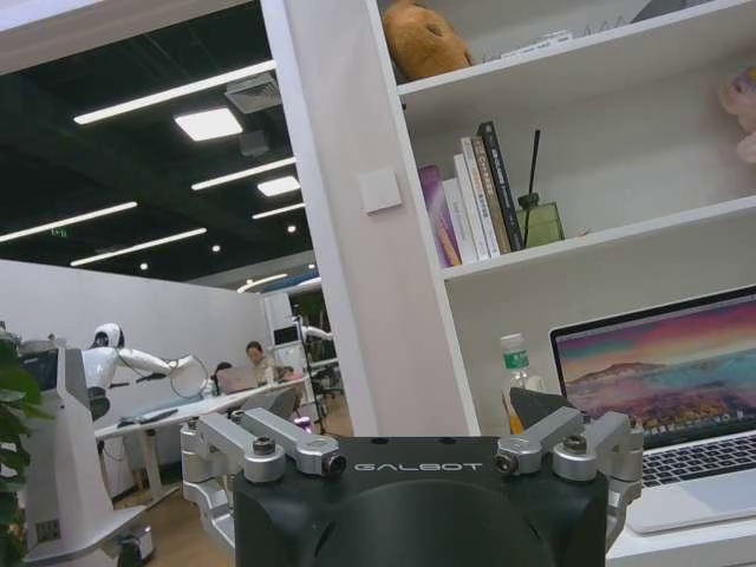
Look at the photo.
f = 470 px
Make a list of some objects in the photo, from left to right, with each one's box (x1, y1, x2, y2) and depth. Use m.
1. white humanoid robot: [83, 322, 196, 421]; 2.807 m
2. white desk: [96, 378, 308, 501]; 3.347 m
3. brown plush toy: [383, 0, 472, 80]; 0.844 m
4. book: [419, 165, 462, 267]; 0.883 m
5. book: [443, 178, 478, 265]; 0.877 m
6. book: [454, 154, 490, 260]; 0.875 m
7. book: [461, 137, 501, 258]; 0.871 m
8. book: [471, 136, 511, 253]; 0.866 m
9. book: [478, 122, 524, 250]; 0.871 m
10. plastic bottle: [500, 333, 545, 435]; 0.811 m
11. silver laptop: [550, 286, 756, 533]; 0.651 m

